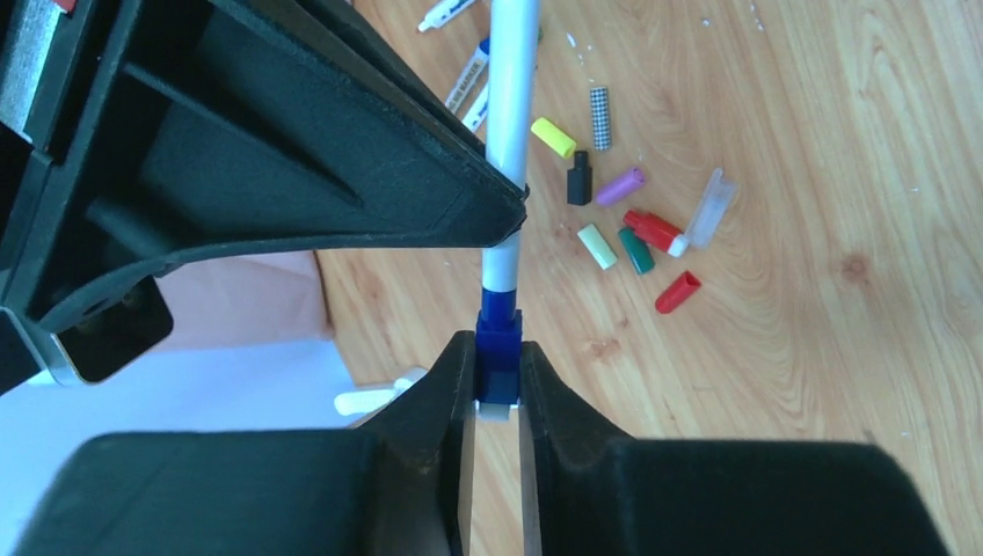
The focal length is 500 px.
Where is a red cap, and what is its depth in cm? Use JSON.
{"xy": [687, 284], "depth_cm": 29.7}
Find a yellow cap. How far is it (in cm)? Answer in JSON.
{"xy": [547, 132], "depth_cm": 32.1}
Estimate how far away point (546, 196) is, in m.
0.351
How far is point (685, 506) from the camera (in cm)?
3.2
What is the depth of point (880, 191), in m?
0.227
